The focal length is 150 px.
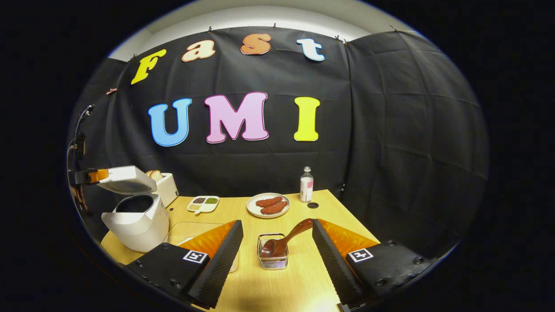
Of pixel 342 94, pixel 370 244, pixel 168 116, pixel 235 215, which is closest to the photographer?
pixel 370 244

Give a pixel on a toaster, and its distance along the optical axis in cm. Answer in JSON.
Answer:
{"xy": [167, 186], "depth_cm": 58.2}

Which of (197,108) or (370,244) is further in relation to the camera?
(197,108)

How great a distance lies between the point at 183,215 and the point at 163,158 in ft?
1.442

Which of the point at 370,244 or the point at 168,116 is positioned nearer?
the point at 370,244

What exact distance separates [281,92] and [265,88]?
0.099 metres

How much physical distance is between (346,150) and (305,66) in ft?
2.346

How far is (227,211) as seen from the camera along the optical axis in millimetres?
581

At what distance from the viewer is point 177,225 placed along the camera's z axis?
1.385 ft

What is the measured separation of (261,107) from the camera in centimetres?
75.5

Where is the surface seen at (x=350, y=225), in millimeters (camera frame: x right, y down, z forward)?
(270, 291, 419)

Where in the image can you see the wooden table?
[299,284]

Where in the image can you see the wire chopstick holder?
[272,261]

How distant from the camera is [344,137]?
90.2 centimetres

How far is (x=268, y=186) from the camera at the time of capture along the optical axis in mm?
852

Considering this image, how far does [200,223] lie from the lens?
46.7 cm

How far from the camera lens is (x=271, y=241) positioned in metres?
0.306

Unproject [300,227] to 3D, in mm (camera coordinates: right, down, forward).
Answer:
(45, 163, 252)

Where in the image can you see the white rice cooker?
(136, 219)

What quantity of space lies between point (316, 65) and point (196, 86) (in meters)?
0.777

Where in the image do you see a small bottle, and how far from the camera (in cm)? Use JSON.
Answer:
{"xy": [306, 185], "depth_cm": 62.0}

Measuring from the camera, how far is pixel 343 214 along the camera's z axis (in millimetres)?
496

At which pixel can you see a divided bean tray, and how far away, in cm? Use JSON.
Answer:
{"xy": [204, 203], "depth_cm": 61.6}
